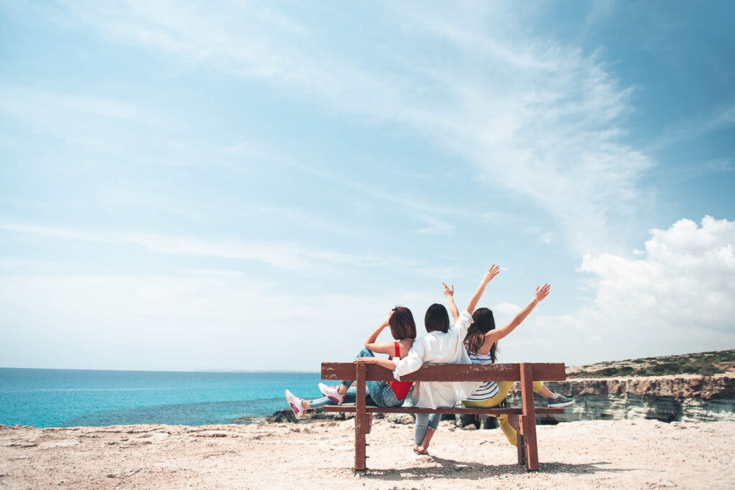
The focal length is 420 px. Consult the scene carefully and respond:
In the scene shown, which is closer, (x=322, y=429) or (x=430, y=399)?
(x=430, y=399)

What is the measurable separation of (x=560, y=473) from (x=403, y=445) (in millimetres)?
3334

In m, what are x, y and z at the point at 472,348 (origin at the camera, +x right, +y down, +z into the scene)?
(1.39, 1.36, 5.53)

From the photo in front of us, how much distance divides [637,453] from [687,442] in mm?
1388

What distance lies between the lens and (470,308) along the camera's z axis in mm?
5160

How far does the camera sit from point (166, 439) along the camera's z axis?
8250 millimetres

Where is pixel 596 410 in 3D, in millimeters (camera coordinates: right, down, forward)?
(10898, 7904, 19984)

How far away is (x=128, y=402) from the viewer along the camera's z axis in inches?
2191

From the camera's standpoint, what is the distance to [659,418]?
57.9 feet

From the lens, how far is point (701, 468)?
4.81 m

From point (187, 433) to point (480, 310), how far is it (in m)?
6.96

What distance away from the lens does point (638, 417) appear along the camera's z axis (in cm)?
1806

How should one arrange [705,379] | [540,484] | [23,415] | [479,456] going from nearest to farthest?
1. [540,484]
2. [479,456]
3. [705,379]
4. [23,415]

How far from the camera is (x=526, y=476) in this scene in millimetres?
4488

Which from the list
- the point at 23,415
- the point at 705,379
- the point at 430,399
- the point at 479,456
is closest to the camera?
the point at 430,399

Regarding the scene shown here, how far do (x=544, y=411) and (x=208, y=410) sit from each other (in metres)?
45.8

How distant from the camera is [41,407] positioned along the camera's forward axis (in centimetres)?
4822

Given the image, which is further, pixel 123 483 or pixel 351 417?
pixel 351 417

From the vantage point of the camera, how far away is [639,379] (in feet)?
61.6

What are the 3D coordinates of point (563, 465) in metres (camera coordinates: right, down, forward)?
(2.48, 2.79, 5.30)

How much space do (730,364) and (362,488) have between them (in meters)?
21.2

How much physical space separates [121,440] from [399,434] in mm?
5458

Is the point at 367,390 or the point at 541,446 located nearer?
the point at 367,390
